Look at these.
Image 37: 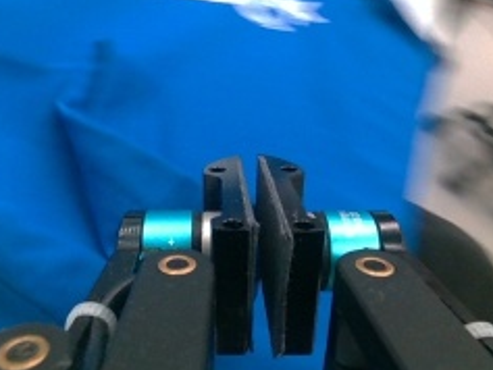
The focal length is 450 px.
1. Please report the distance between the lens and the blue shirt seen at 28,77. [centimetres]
15.1 centimeters
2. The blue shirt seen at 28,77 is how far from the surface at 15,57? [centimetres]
1.0 centimeters
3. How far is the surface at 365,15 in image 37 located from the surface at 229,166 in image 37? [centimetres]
21.2 centimeters
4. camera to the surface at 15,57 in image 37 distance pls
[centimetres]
15.4 centimeters
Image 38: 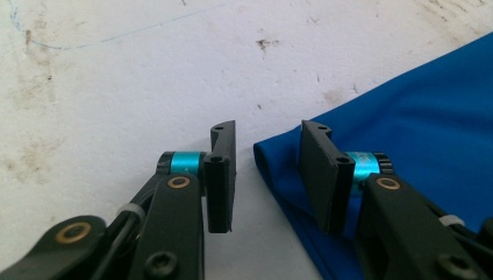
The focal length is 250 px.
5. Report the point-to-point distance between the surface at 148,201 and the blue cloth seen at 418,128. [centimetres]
12.1 centimeters
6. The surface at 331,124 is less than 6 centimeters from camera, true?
No
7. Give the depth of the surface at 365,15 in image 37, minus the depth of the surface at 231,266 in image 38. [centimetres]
19.4 centimeters
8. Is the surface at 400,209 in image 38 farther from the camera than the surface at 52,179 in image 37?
No
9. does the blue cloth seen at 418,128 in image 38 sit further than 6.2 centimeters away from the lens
Yes
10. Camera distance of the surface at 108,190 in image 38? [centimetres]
10.4 centimeters
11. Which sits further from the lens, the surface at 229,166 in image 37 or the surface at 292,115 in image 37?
The surface at 292,115 in image 37
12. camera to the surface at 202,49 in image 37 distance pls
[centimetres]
20.2 centimeters
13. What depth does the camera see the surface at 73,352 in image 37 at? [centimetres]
5.6 centimeters
